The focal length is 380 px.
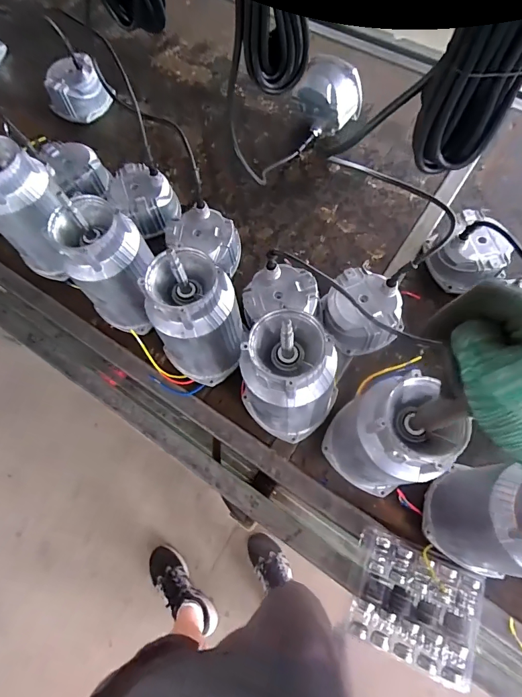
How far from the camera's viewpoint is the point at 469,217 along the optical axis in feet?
2.178

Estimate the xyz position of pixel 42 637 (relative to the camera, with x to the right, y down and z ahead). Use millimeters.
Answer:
(-746, 987, 1300)

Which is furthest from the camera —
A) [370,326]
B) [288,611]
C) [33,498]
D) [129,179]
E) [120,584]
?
[33,498]

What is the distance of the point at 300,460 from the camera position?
0.593 meters

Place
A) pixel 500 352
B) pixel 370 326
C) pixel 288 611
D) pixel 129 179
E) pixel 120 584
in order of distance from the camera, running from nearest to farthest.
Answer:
pixel 500 352, pixel 370 326, pixel 288 611, pixel 129 179, pixel 120 584

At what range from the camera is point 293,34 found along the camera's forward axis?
1.228ft

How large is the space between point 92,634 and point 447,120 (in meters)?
1.605

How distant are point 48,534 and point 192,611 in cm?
71.9

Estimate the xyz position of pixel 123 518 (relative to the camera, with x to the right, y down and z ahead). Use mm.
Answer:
(-499, 615, 1375)

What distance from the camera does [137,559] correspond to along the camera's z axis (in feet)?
4.205

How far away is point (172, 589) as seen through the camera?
45.43 inches

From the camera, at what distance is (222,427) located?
61.2 cm

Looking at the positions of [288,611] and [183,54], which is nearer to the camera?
[288,611]

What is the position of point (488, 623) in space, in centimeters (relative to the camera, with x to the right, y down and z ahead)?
(29.9, 36.2, 50.1)

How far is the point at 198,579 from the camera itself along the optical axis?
1.243 m

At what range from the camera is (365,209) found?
765 millimetres

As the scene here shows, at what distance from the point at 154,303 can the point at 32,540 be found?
4.800 ft

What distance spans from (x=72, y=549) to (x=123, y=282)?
1.273 m

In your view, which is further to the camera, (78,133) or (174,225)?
(78,133)

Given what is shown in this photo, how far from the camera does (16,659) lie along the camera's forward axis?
51.33 inches

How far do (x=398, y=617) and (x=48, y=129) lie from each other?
113.0 cm

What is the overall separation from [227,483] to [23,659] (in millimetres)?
1327

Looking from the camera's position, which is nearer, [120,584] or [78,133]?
[78,133]
